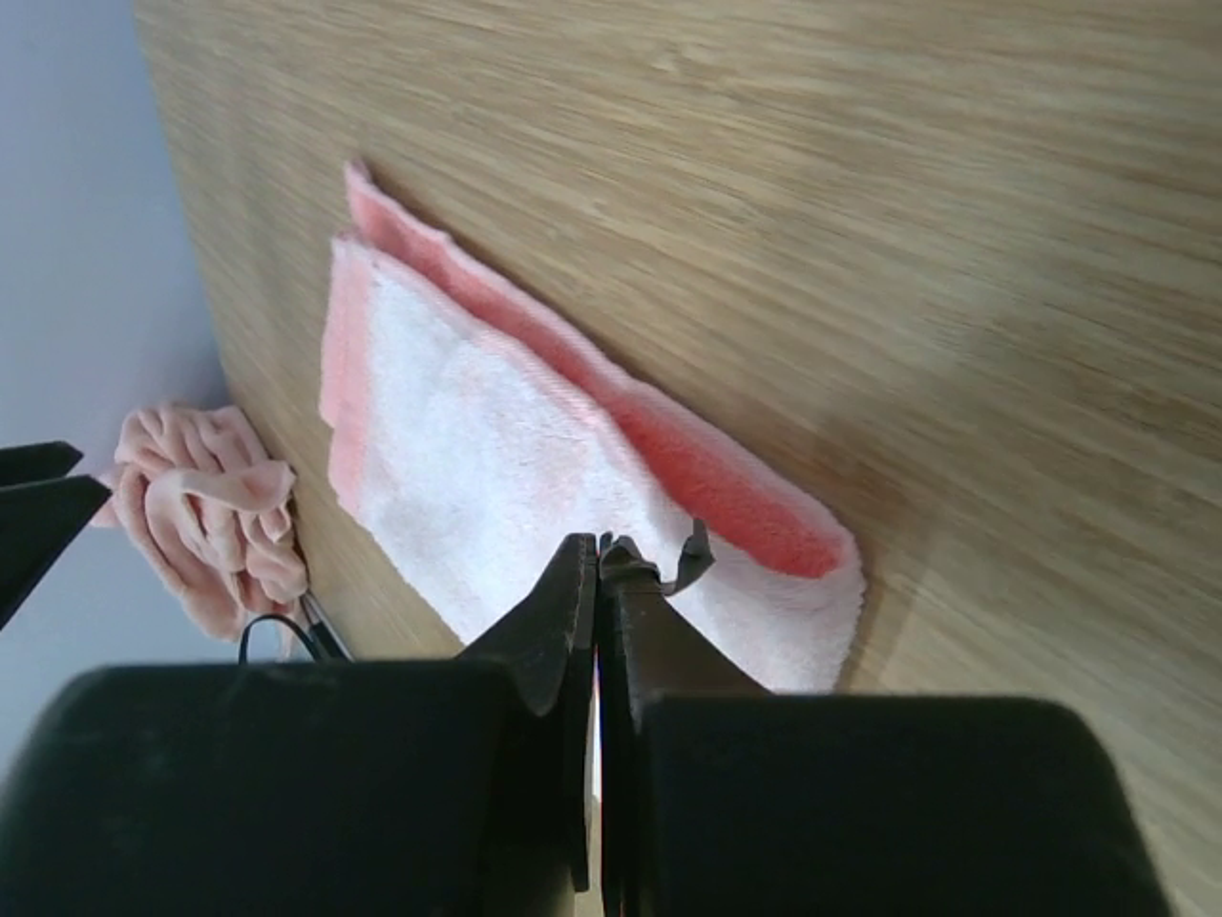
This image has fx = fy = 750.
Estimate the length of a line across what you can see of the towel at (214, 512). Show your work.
True span ≈ 19.3 cm
Edges: (124, 424), (298, 595)
Span in the image = sqrt((298 - 124)^2 + (595 - 424)^2) = 244 px
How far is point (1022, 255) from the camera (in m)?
0.107
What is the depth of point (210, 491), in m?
0.508
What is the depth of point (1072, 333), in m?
0.106
